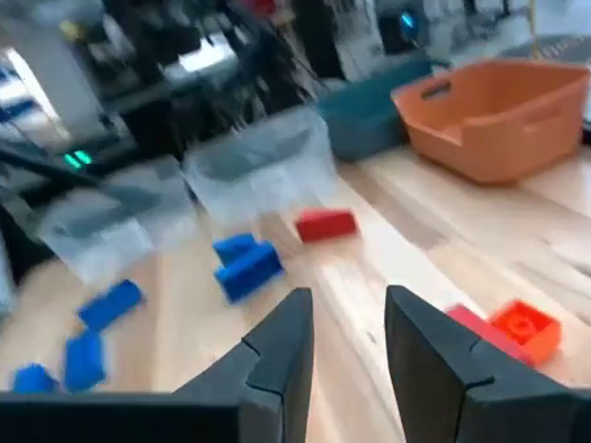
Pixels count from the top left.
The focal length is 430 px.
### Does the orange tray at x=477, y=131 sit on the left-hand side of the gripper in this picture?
No

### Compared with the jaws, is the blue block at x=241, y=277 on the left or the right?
Left

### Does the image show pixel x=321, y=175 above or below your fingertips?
Above

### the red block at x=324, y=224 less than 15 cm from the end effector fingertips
No

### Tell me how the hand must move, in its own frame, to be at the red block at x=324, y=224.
0.9 cm right, 9.4 cm down, 33.6 cm forward

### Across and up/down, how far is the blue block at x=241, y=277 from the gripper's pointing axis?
7.3 cm left, 12.8 cm down

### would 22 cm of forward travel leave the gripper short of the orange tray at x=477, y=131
Yes

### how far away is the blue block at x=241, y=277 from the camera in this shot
41.6 cm

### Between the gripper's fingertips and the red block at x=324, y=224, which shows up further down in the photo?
The gripper's fingertips

